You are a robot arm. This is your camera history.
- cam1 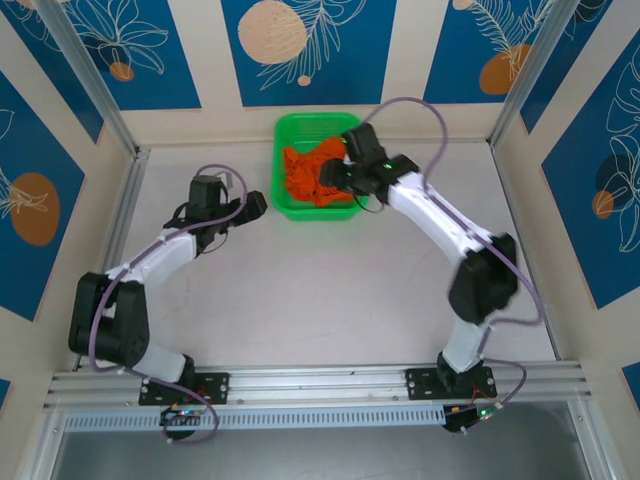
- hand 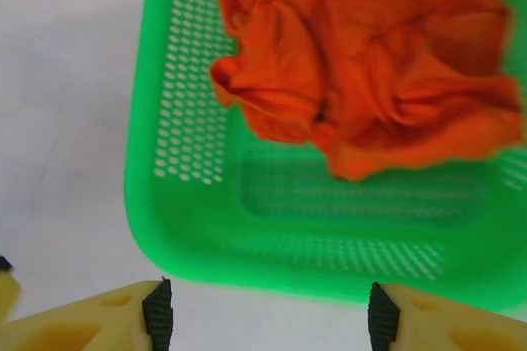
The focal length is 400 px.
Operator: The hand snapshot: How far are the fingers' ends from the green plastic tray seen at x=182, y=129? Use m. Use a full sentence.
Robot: The Euclidean distance from the gripper fingertips to the green plastic tray seen at x=182, y=129 is 0.220 m.
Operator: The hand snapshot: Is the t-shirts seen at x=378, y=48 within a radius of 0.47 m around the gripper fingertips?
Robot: Yep
